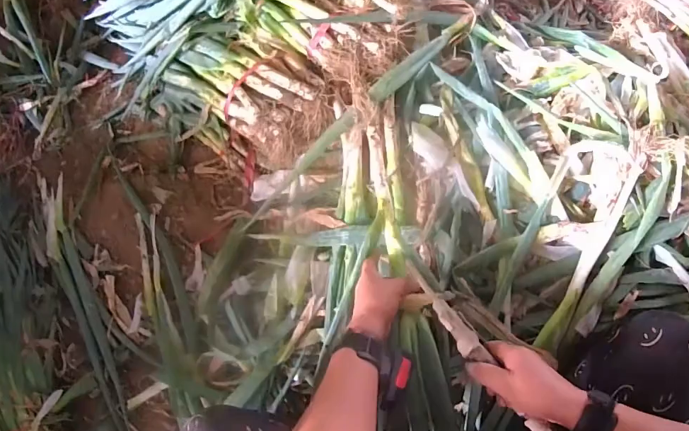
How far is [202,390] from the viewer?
75.3cm

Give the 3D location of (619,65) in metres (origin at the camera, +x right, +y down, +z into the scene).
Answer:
(0.480, -0.287, 0.641)

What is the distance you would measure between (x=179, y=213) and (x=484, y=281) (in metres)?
0.67

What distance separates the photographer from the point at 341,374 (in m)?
0.42

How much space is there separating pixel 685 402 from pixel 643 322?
4.34 inches

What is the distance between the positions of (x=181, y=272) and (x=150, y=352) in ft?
0.59

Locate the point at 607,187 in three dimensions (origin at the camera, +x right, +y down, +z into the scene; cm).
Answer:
(37.0, -4.7, 53.8)

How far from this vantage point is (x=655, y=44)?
0.66 metres

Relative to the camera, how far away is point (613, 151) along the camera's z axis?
1.740 ft

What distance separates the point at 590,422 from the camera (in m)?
0.31

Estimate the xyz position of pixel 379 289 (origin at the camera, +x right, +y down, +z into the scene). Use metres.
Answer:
(0.042, 0.090, 0.525)

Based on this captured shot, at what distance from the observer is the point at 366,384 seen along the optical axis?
41.6cm

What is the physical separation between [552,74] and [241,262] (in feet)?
2.28

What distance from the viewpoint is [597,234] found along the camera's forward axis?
523mm

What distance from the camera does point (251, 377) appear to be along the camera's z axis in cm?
70.2

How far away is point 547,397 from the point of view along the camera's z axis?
0.36 metres

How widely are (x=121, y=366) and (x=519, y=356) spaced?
2.659ft

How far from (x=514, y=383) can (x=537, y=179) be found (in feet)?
1.10
